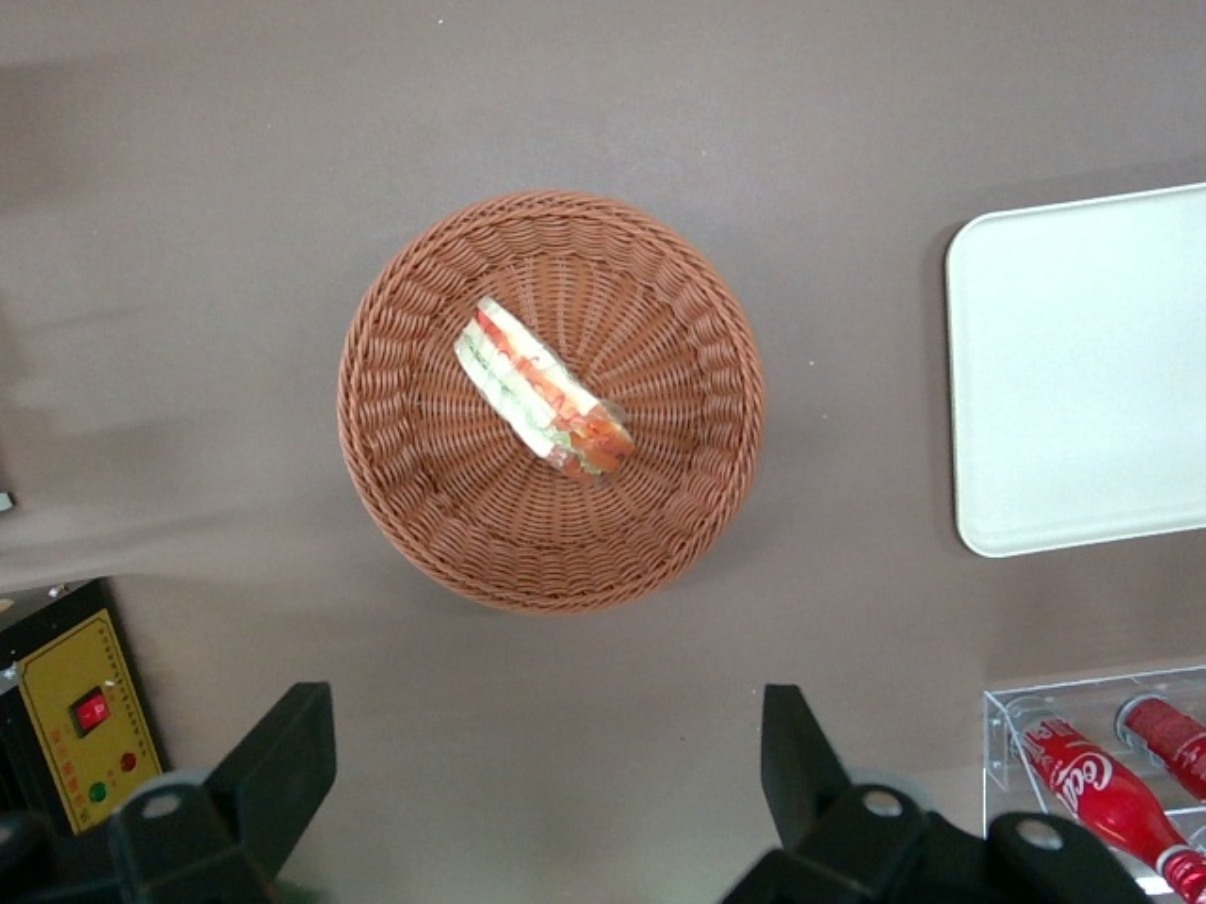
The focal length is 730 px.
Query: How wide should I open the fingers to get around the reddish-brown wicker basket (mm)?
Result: about 289 mm
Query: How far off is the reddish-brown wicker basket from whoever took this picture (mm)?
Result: about 528 mm
